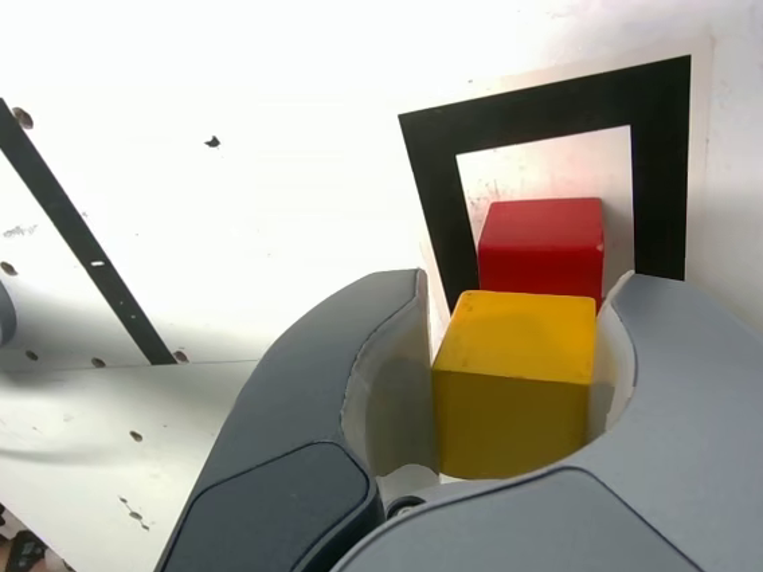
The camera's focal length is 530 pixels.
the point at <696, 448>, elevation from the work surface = 143 millimetres
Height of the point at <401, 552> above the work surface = 162 millimetres
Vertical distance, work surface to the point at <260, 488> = 154 millimetres
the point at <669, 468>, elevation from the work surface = 146 millimetres
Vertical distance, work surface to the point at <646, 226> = 0 millimetres
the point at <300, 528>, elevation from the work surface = 159 millimetres
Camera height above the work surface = 192 millimetres
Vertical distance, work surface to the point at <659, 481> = 149 millimetres
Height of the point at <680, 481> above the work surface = 148 millimetres
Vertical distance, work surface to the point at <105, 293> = 0 millimetres
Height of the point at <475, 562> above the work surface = 162 millimetres
